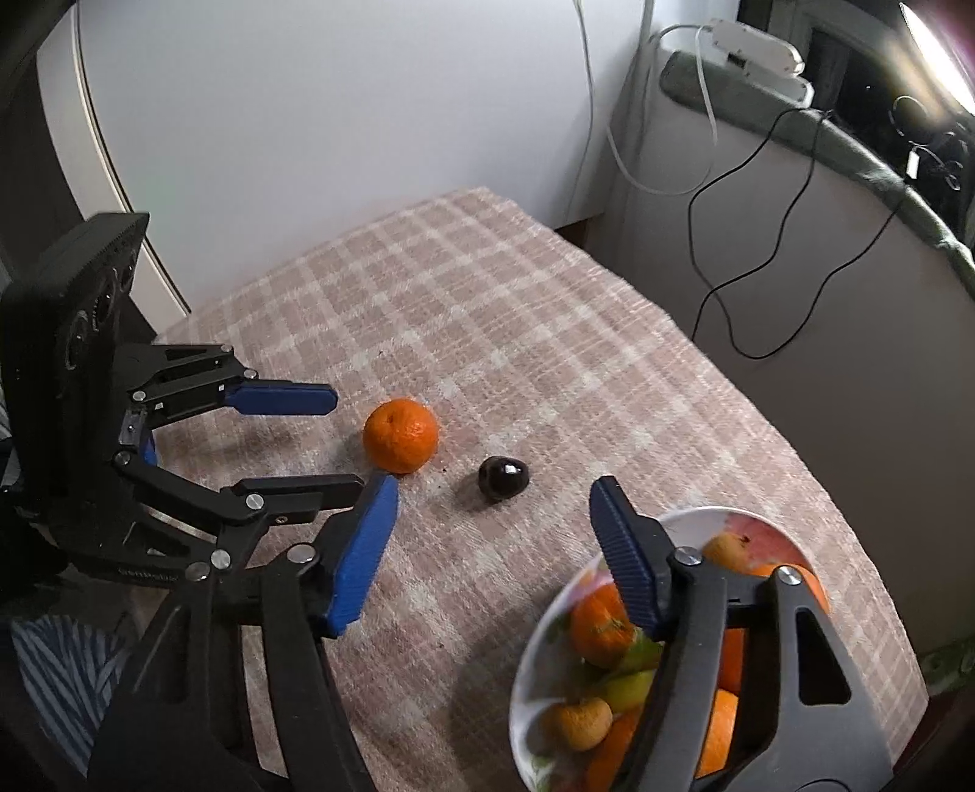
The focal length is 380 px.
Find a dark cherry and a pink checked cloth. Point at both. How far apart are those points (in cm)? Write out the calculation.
Dark cherry: pixel (503, 477), depth: about 17.8 cm
Pink checked cloth: pixel (455, 303), depth: about 27.0 cm
Offset in the image plane: about 10.9 cm
Depth offset = 27.0 - 17.8 = 9.2 cm
Total distance = sqrt(offset in the image plane^2 + depth offset^2) = sqrt(10.9^2 + 9.2^2) = 14.3 cm
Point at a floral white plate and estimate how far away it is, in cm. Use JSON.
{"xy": [549, 664], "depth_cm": 12.2}
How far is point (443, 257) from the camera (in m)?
0.302
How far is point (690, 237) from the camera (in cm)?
45.4
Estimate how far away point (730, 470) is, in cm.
20.1
